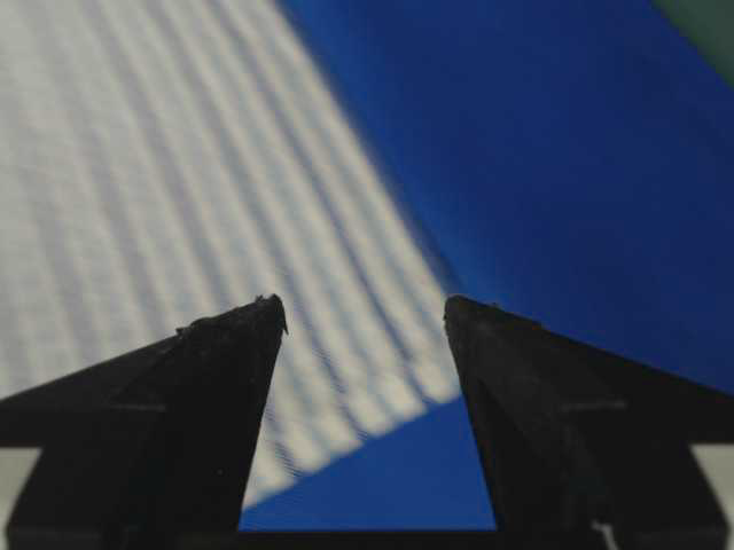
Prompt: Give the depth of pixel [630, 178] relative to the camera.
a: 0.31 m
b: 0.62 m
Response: a

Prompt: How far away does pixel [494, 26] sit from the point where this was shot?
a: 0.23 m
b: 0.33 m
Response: b

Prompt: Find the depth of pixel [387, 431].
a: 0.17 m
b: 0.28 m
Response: b

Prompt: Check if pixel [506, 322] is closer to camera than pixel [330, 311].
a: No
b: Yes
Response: b

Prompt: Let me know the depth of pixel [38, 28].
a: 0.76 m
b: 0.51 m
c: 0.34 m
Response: c

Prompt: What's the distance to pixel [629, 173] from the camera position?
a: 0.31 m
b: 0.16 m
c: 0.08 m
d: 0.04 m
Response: a

